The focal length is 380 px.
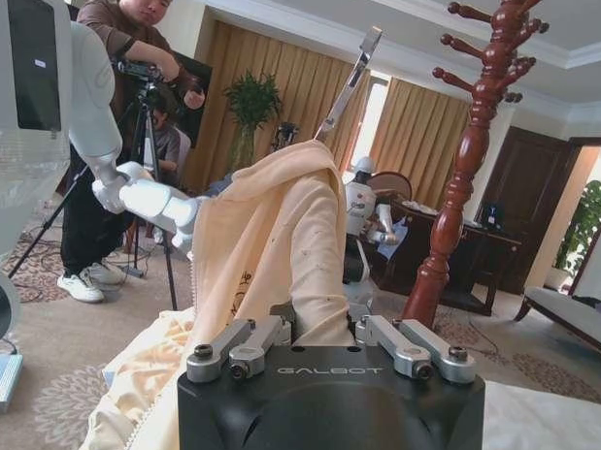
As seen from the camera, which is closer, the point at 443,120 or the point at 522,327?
the point at 522,327

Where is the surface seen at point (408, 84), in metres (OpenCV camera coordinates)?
(1.429, -1.863, 5.034)

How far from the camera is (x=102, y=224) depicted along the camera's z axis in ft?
6.442

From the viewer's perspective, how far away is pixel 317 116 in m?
4.900

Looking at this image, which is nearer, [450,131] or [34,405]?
[34,405]

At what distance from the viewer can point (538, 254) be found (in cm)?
508.2

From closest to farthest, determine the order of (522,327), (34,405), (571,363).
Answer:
(34,405), (571,363), (522,327)

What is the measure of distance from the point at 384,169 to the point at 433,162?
0.694 metres

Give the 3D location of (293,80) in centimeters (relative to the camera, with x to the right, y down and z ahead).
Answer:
(-8.7, -182.7, 480.7)

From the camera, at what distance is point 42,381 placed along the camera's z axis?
4.473ft

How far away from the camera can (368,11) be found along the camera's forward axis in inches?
142.98

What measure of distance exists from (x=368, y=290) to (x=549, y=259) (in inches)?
145.61

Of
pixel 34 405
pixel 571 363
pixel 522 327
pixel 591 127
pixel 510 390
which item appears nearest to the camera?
pixel 510 390

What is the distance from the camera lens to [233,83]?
4.650 m

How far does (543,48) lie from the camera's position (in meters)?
3.609

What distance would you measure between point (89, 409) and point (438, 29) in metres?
3.977

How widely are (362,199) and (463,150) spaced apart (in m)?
1.757

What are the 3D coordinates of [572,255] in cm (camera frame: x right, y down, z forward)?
(383.4, 43.3, 533.0)

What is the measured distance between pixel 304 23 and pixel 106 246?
3.387 m

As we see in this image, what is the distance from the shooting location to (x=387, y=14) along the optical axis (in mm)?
3587

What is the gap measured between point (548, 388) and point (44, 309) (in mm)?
3057

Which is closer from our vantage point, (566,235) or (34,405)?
(34,405)

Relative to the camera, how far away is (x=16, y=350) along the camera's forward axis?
148.2 centimetres
